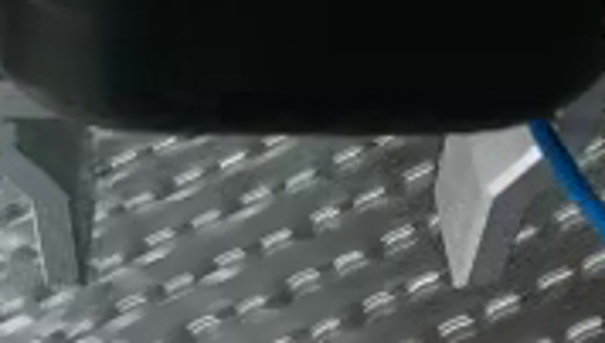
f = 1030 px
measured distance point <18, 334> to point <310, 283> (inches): 3
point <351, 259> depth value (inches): 11
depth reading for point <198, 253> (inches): 11
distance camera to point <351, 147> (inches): 11
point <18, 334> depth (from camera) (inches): 10
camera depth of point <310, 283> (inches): 11
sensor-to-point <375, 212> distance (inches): 11
